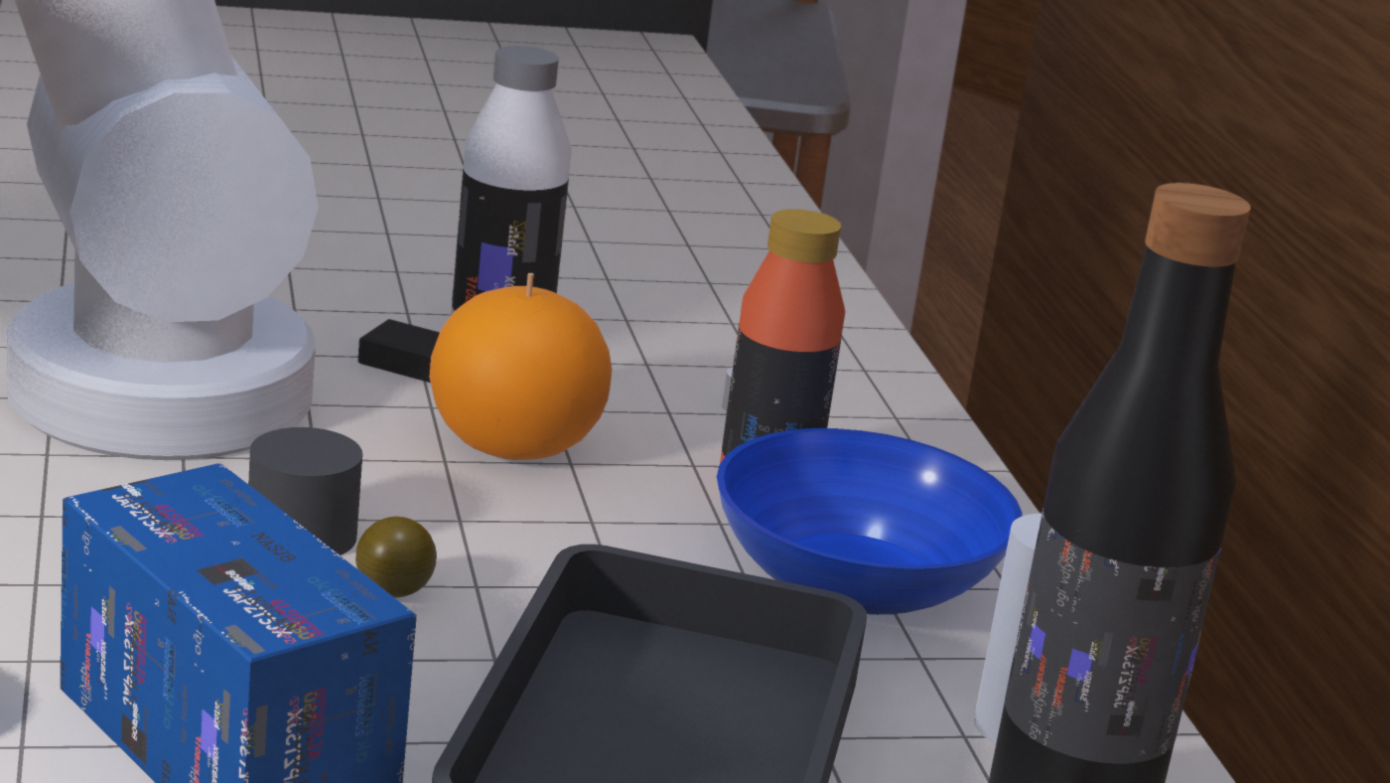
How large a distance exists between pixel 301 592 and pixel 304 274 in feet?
1.57

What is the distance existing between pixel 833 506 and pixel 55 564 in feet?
1.06

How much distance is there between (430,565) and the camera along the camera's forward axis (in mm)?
911

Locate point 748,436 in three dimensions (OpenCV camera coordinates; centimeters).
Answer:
(2.3, 2.0, 102.3)

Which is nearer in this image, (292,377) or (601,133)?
(292,377)

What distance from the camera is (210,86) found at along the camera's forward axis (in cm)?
95.9

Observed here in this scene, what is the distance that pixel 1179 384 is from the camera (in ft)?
2.47

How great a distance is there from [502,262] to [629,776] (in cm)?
37.3

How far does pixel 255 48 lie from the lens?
1.57 meters

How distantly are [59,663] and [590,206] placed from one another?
58.1 cm

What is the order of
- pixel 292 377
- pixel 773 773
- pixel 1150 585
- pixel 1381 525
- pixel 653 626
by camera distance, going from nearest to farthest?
pixel 1150 585, pixel 773 773, pixel 653 626, pixel 292 377, pixel 1381 525

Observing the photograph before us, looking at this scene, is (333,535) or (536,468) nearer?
(333,535)

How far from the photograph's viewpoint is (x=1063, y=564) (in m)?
0.78

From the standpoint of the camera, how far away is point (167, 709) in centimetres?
76.8

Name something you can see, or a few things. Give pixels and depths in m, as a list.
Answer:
- bottle (787,333): 0.999 m

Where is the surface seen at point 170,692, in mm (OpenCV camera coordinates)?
(-170, 97, 764)

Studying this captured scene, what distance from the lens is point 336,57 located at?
157.6 cm

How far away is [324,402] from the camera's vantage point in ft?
3.53
